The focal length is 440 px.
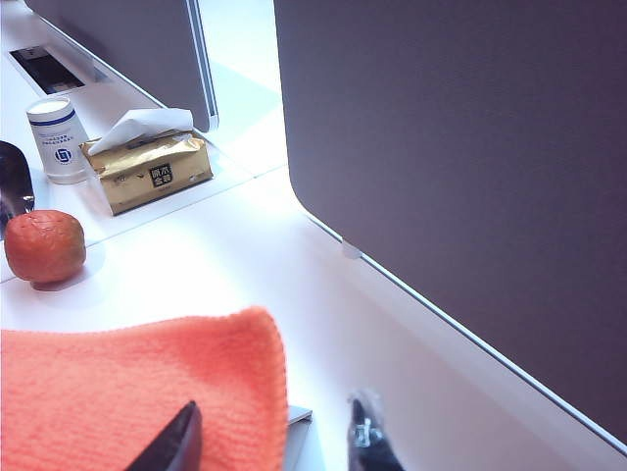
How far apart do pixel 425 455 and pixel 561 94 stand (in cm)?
24.9

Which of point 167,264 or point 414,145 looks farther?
point 167,264

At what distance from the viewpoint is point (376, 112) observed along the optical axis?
0.346 m

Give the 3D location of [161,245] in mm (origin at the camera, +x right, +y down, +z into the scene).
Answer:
(-178, 13, 502)

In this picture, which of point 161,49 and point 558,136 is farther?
point 161,49

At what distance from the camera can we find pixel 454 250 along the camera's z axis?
0.345 m

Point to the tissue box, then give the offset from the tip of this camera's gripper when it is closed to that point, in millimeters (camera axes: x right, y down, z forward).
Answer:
[148, 170], offset (-198, -114, 447)

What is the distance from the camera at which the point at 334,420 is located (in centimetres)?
33.9

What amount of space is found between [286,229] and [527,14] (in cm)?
34.4

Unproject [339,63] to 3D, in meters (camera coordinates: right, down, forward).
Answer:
(0.016, -0.136, 0.355)

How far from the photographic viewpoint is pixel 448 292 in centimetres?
37.3

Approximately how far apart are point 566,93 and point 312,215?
13.50 inches

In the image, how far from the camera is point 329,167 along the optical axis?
1.412 feet

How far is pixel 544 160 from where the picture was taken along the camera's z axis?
255 millimetres

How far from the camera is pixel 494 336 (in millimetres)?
352

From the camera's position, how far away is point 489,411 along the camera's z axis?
0.341 metres

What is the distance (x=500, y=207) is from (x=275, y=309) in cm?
22.6

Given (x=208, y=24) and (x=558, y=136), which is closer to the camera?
(x=558, y=136)
